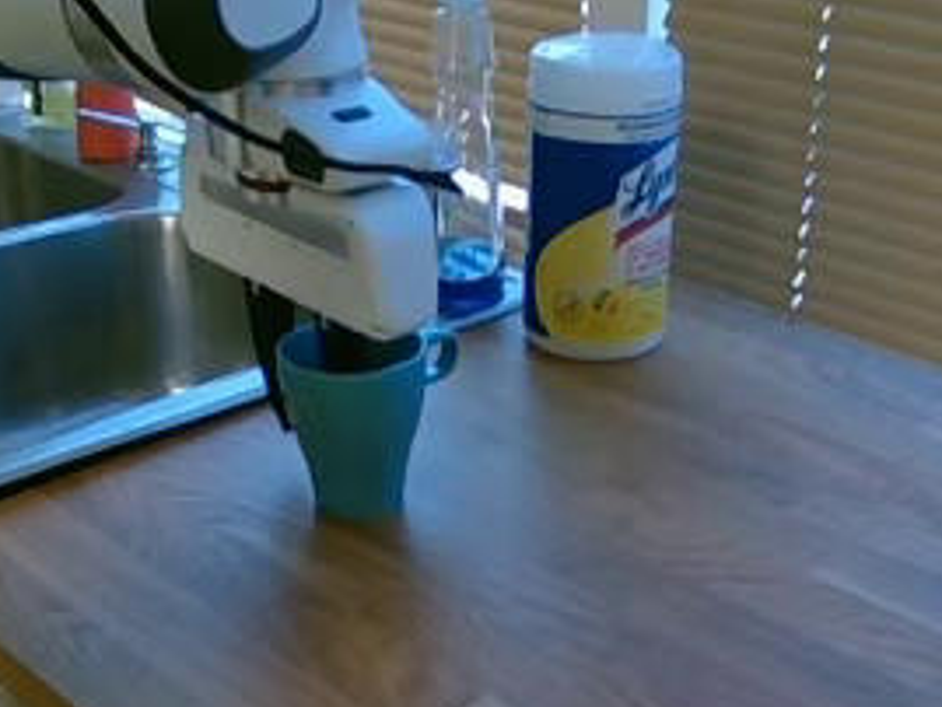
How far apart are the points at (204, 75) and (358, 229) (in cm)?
10.9
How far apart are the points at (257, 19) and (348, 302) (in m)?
0.158
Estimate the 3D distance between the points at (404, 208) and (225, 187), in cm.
14.2
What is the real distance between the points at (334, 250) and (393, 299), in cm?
4.6
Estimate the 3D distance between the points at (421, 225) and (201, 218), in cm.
17.6
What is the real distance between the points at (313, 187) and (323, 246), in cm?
3.7
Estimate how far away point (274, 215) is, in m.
0.746
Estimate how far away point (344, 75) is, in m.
0.688
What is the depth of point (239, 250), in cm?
78.2
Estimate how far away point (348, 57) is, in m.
0.687
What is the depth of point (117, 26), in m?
0.584
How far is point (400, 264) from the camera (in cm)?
69.0
